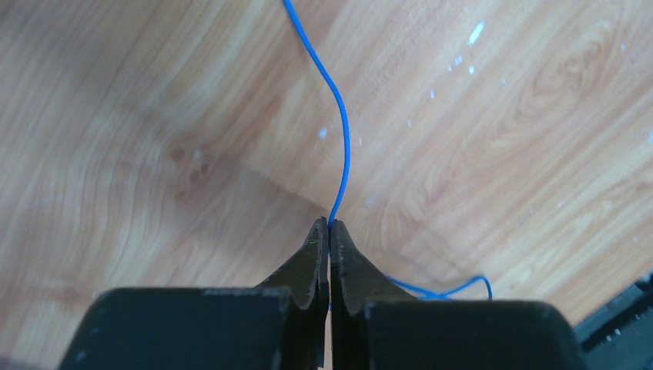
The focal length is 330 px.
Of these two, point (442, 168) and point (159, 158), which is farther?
point (442, 168)

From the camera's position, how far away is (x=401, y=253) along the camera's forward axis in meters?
0.176

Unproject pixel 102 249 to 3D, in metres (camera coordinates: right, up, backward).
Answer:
(-0.103, -0.027, -0.147)

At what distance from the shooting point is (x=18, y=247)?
141mm

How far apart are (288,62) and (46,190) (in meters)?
0.108

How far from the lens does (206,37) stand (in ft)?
0.371

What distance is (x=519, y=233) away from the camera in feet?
0.595

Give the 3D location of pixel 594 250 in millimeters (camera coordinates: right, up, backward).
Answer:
(158, -38, -199)

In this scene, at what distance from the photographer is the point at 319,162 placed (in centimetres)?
14.2

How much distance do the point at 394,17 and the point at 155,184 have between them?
4.48 inches

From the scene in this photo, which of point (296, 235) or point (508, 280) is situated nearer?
point (296, 235)

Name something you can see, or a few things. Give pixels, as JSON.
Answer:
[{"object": "thin blue cable", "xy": [346, 131]}]

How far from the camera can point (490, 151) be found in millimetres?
153

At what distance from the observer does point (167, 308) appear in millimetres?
33

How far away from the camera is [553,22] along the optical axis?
0.128 metres

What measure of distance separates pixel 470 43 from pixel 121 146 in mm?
140

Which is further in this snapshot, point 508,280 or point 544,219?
point 508,280

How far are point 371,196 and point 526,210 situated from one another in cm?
8.6
